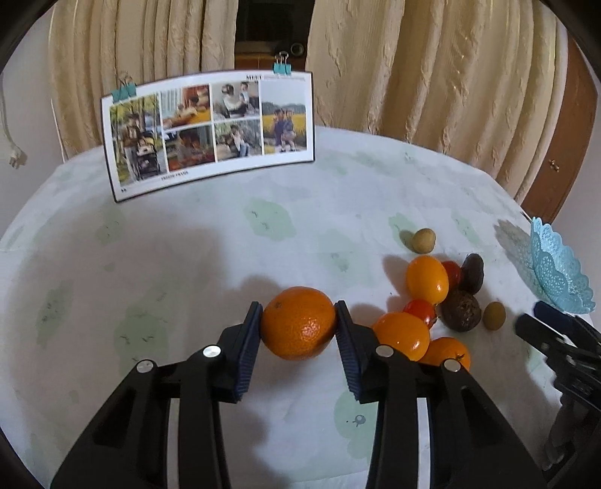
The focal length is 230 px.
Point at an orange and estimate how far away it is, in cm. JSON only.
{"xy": [299, 322], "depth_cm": 9.8}
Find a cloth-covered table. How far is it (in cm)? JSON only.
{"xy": [188, 271], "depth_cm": 17.4}
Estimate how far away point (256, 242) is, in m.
0.206
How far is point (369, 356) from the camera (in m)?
0.073
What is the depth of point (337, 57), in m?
0.461
